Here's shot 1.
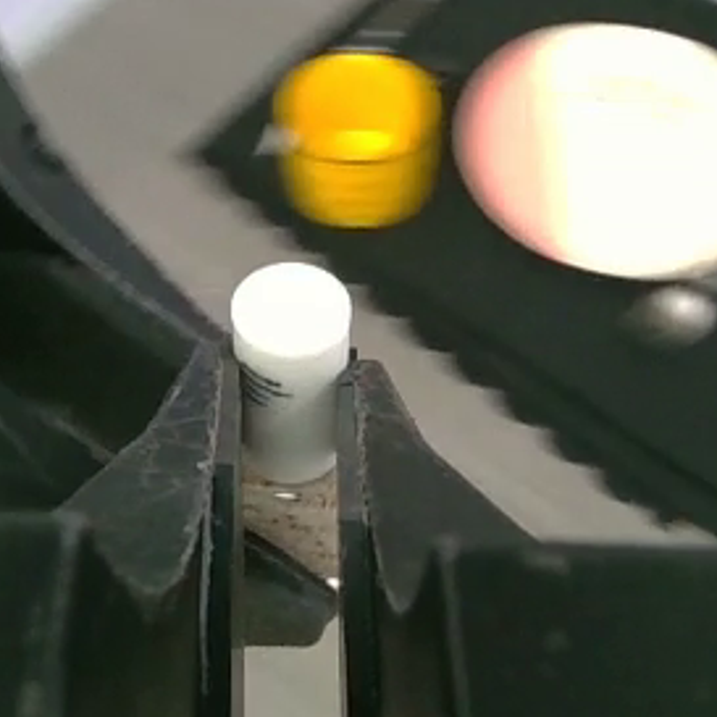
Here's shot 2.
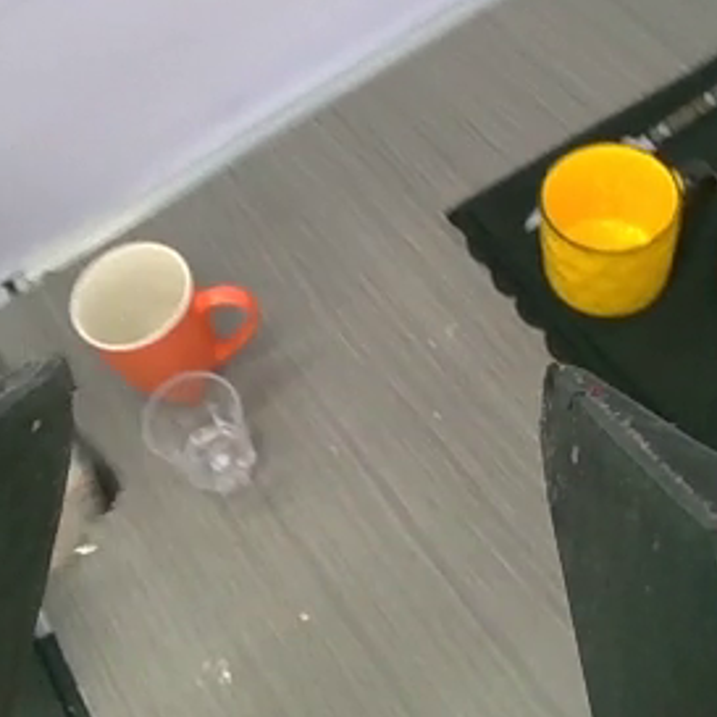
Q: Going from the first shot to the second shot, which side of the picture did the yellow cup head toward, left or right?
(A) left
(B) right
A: (B) right
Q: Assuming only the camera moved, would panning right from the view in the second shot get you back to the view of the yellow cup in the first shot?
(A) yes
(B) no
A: (A) yes
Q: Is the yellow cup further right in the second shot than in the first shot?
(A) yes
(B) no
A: (A) yes
